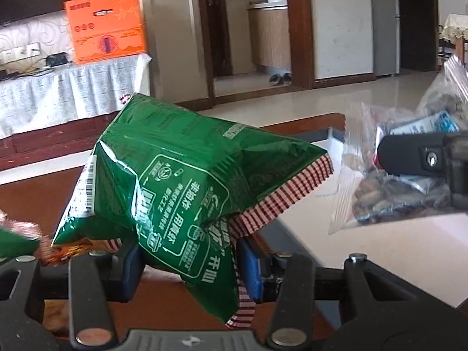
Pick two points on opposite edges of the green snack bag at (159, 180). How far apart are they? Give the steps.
Actual size: about 7.9 cm
Edges: (94, 149), (258, 229)
Size in pixels = sqrt((258 - 94)^2 + (229 - 149)^2) = 182 px
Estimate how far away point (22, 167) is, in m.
1.810
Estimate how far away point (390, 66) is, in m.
3.151
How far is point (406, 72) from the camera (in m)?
3.430
